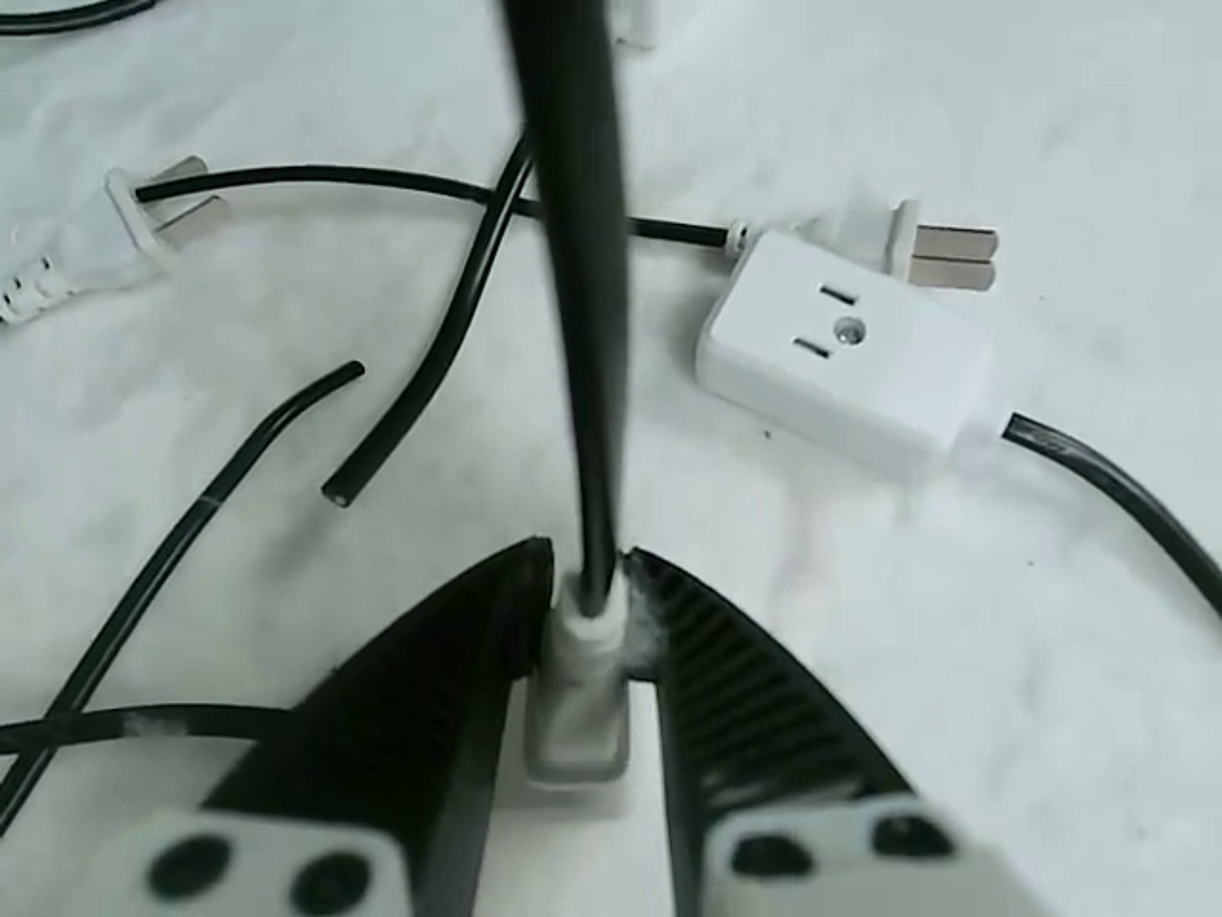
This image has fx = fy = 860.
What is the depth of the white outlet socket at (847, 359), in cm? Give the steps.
Real size ≈ 3.2 cm
Edge pixels: (810, 438), (887, 276)
Size in the image = √((887 - 810)² + (438 - 276)²) = 179 px
Distance = focal length × real size / size in the image = 860 × 3.2 / 179 = 15.4 cm
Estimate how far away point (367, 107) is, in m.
0.197
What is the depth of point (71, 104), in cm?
20.0
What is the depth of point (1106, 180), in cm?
18.3
